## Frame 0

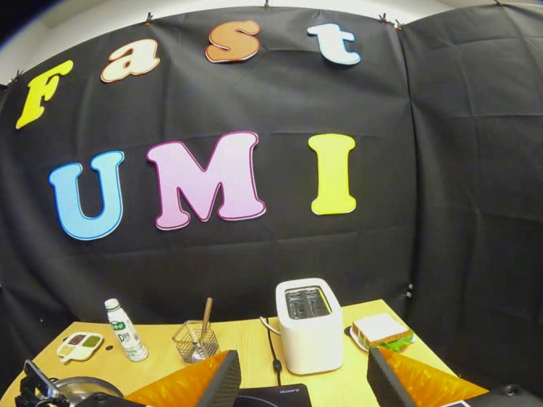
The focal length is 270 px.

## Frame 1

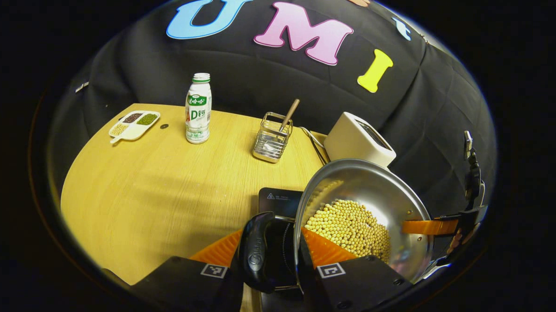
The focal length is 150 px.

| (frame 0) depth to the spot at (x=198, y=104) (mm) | 840 |
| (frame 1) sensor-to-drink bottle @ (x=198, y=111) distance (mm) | 283 |
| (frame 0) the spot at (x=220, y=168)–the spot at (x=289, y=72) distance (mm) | 497 |
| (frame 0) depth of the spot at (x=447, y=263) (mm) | 802 |
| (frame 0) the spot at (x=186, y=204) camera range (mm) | 847 |
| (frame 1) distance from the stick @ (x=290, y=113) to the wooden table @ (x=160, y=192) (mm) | 369 |
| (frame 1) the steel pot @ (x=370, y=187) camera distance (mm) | 233 |
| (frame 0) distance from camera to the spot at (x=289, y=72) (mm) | 884 |
